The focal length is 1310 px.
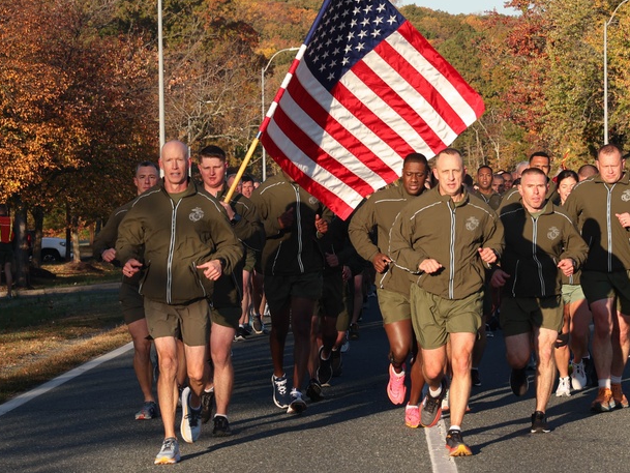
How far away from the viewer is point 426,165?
935 cm

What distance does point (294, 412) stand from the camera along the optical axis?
33.0ft

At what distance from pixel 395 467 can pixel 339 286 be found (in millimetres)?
3630

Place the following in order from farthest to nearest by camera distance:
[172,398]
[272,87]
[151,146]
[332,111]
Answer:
[272,87] > [151,146] > [332,111] > [172,398]

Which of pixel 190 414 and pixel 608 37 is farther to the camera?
pixel 608 37

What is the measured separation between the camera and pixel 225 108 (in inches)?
2045

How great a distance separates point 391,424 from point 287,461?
5.17 ft

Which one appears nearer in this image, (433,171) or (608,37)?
(433,171)

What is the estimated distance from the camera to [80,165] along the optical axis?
116 ft

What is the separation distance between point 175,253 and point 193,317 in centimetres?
43

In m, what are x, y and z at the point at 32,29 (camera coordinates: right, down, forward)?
(-7.25, -5.32, 34.14)

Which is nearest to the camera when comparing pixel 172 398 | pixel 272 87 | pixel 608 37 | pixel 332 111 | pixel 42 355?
pixel 172 398

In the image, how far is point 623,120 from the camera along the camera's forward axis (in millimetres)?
52890

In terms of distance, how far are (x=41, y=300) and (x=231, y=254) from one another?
19.1 m

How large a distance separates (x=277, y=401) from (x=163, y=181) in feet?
8.49

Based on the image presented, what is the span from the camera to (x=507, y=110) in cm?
6679

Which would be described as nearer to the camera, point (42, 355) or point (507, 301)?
point (507, 301)

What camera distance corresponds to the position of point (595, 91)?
173 feet

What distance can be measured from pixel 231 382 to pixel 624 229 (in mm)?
3563

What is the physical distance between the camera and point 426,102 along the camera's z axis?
10.4m

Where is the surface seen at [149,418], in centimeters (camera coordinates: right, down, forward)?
(-123, 136, 991)

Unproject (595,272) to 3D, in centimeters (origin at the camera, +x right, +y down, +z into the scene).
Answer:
(225, 29, 1044)

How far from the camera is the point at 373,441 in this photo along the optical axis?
881cm
